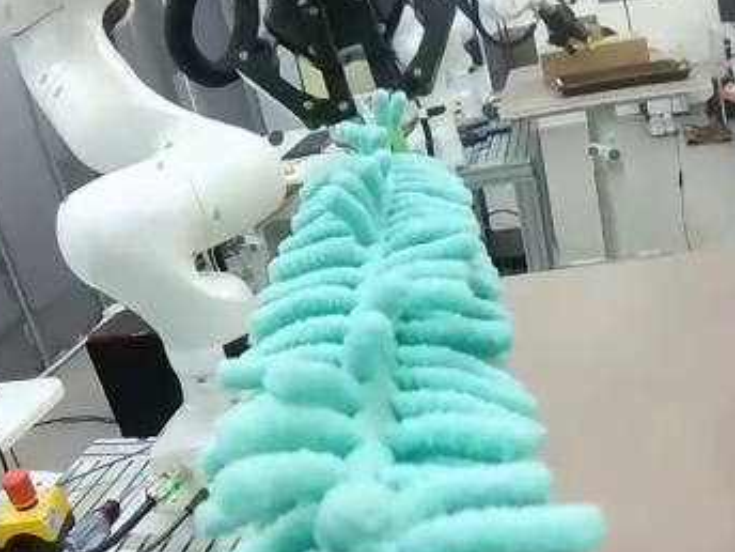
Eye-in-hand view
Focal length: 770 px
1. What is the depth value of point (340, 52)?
~0.409 m
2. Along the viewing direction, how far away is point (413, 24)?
~0.415 m
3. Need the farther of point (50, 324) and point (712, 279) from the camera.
Point (50, 324)
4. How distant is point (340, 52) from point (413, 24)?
~0.045 m
